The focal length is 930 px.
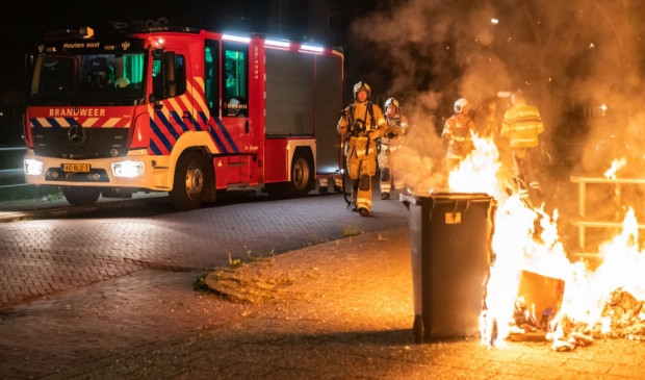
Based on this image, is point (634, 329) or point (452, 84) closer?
point (634, 329)

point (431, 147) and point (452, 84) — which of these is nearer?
point (431, 147)

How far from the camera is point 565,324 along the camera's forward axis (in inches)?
256

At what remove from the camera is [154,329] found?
7.09 metres

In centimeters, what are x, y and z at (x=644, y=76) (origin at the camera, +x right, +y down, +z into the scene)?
(383, -135, 1102)

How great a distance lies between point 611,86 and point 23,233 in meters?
7.90

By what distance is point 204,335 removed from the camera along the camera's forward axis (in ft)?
22.2

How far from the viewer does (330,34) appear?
48.8 meters

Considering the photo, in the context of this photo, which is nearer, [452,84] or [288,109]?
[288,109]

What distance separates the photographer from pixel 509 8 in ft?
41.3

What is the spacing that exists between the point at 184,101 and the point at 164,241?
3901 millimetres

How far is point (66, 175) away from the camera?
14625mm

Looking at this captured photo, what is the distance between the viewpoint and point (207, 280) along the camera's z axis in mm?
8648

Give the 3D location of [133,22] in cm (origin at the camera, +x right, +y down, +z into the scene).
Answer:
(-305, -270, 1495)

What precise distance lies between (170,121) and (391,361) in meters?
9.60

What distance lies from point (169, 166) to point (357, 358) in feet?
30.3

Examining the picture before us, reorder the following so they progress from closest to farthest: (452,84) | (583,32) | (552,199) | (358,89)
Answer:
(583,32), (358,89), (552,199), (452,84)

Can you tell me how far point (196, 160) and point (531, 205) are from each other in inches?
251

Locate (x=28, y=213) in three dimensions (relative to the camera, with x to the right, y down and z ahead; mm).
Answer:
(-4519, 368, 14250)

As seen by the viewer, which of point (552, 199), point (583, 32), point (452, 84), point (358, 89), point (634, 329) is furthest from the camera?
point (452, 84)

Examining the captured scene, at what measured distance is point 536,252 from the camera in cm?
713

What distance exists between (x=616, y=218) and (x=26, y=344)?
16.7 ft

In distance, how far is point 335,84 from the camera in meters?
19.5
